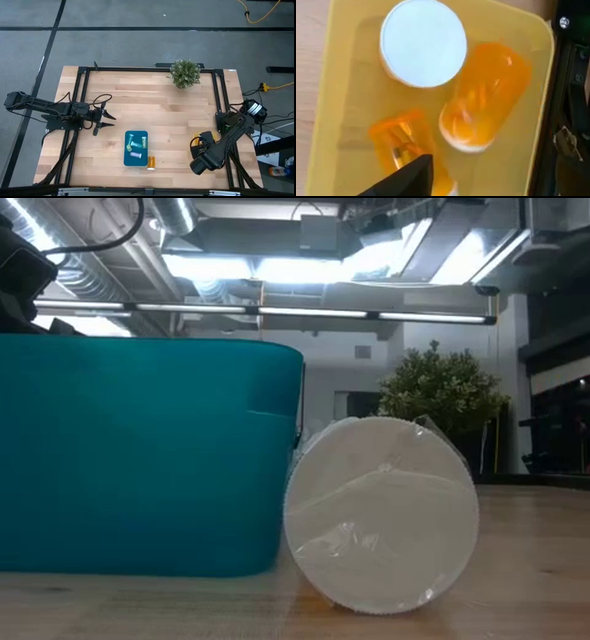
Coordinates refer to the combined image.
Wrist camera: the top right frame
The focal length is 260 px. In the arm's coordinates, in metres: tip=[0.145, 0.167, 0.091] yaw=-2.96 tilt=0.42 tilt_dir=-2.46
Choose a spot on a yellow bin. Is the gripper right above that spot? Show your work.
Yellow bin: pixel (325, 136)
Going straight down, the gripper lands at: (453, 134)
Gap right in the image ≈ -0.082 m
Gap up in the image ≈ -0.003 m
Image right, in the arm's axes = (cos(yaw), sin(yaw)) = (cos(-2.96), sin(-2.96)) = (-0.984, -0.181)
Image up, in the arm's axes = (-sin(yaw), cos(yaw)) = (0.181, -0.984)
Move = gap right × image right + gap up × image up = -0.082 × (-0.984, -0.181) + (-0.003) × (0.181, -0.984) = (0.080, 0.018) m
Goal = tip + move = (0.145, 0.167) + (0.080, 0.018) = (0.225, 0.185) m
Length of the move = √(0.080² + 0.018²) = 0.082 m
Lined up (within 0.02 m)? 0.082 ≥ 0.02, so no
